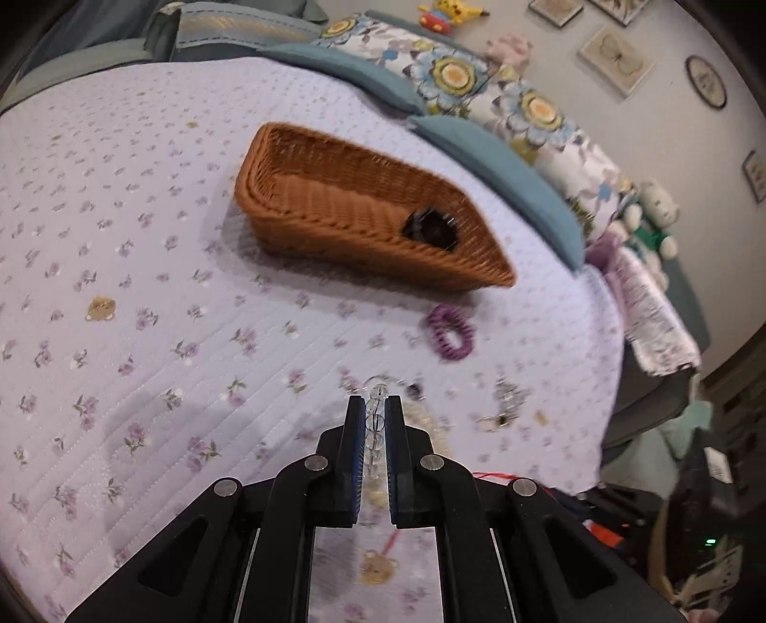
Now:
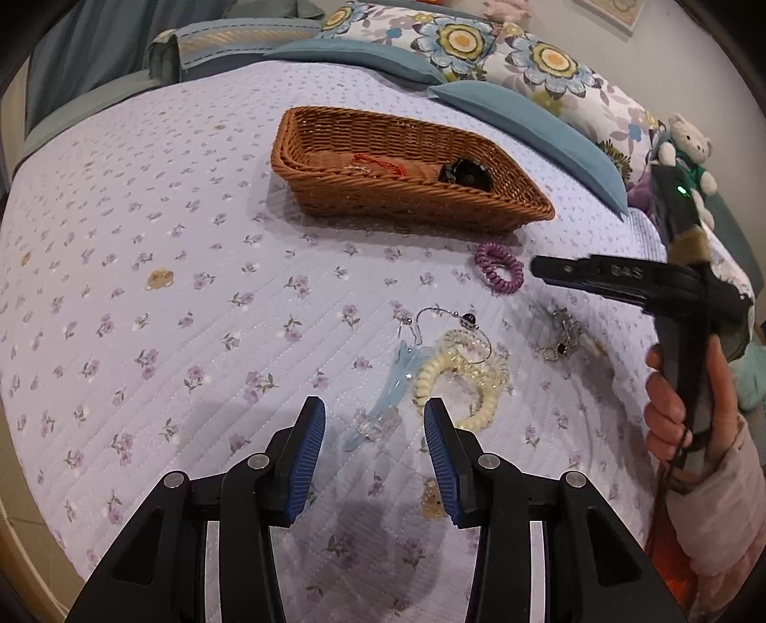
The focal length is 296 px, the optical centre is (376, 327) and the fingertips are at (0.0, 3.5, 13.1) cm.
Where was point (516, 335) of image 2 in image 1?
[459, 406]
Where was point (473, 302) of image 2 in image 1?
[421, 370]
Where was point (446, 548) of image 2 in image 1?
[384, 611]
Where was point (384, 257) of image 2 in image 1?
[336, 313]
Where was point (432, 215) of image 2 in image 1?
[391, 270]
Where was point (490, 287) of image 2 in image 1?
[440, 353]
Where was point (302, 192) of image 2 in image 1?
[262, 230]
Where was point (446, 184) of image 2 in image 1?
[413, 243]
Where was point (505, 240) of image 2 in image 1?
[460, 299]
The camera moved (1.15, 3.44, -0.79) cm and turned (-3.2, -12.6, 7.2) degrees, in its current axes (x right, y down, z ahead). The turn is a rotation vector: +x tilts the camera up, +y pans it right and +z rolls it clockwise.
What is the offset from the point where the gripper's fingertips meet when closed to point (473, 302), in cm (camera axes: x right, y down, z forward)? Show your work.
Same point in image 1: (421, 370)
Lens distortion: small
Corrected for the turn = (421, 370) rotated by (3.2, 12.6, -7.2) degrees = (495, 345)
Parallax in y = 345 - 302 = 43 px
Pixels from centre = 345 - 327 = 18 px
Depth = (focal length * move down - pixels from centre * move ahead) / parallax = (296 * 3.44 - 18 * (-0.79)) / 43 = (1018.24 - (-14.22)) / 43 = 1032.46 / 43 = 24.0 cm
Right of the camera ~ 8.1 cm
Down from the camera ~ -2.1 cm
Offset = (right, down, depth) - fingertips = (8.1, -2.1, 24.0) - (0.0, 3.5, 13.1) = (8.1, -5.6, 10.9) cm
Is that point where the fingertips would close? no
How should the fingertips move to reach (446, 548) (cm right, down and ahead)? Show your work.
Same point in image 1: (384, 611)
Lens distortion: large, but it has little effect on this depth
Corrected for the turn = (384, 611) rotated by (3.2, 12.6, -7.2) degrees = (483, 585)
Parallax in x = 483 - 446 = 37 px
Pixels from centre = 483 - 376 = 107 px
Depth = (focal length * move right - pixels from centre * move ahead) / parallax = (296 * 1.15 - 107 * (-0.79)) / 37 = (340.4 - (-84.53)) / 37 = 424.93 / 37 = 11.5 cm
Right of the camera ~ 3.5 cm
Down from the camera ~ 11.0 cm
Offset = (right, down, depth) - fingertips = (3.5, 11.0, 11.5) - (0.0, 3.5, 13.1) = (3.5, 7.5, -1.6) cm
Is that point where the fingertips would close? no
